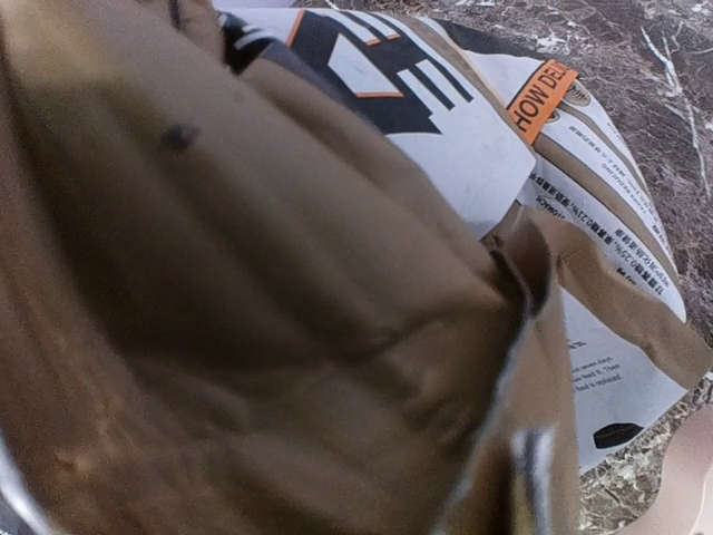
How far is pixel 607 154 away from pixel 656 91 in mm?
218

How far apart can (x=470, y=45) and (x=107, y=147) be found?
0.13 m

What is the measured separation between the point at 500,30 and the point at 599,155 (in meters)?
0.28

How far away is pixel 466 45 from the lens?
0.12m

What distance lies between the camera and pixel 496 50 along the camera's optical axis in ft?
0.41

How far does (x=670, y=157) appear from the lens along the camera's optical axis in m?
0.20

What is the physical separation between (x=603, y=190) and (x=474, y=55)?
0.07 meters

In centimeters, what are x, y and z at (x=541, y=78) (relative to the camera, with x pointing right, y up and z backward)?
(7.2, 7.0, -11.6)

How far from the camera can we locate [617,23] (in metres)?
0.24

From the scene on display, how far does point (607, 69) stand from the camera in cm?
23.9

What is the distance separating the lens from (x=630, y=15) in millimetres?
230

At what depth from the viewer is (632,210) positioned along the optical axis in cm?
9.6

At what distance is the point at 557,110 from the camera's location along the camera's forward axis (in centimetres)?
11.4

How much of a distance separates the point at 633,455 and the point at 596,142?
20.9 centimetres

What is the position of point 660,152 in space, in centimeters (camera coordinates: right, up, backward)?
(23.4, 8.6, -20.9)

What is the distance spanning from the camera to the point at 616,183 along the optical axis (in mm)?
100

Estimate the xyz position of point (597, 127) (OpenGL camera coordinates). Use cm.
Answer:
(9.2, 5.1, -11.3)
